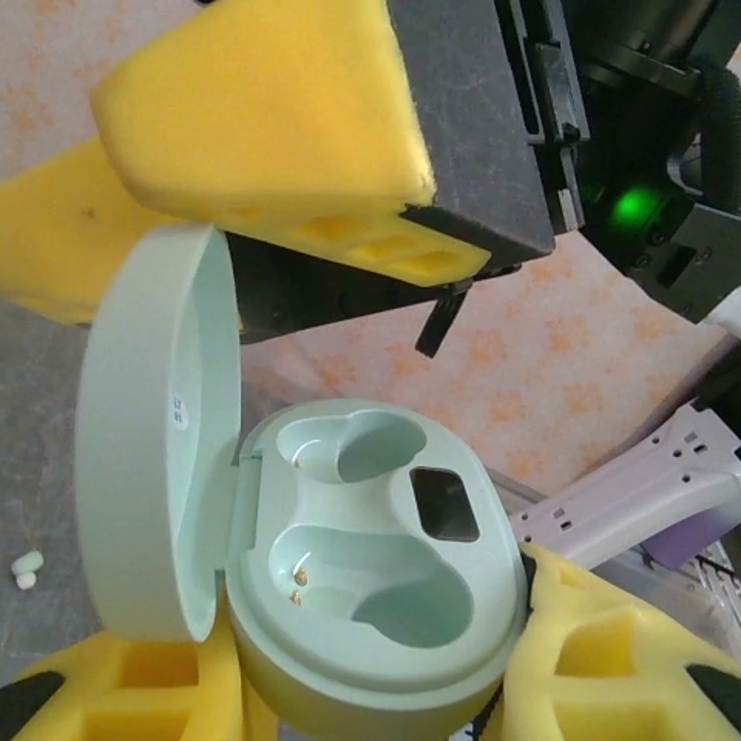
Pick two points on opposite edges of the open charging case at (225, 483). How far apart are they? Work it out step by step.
Real size ~ 5.7 cm
Edge pixels: (84, 361), (484, 706)
Apparent size = sqrt((484 - 84)**2 + (706 - 361)**2) = 528 px
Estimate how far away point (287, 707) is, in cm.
6.8
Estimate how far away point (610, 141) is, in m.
0.216
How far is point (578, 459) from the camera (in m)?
0.794
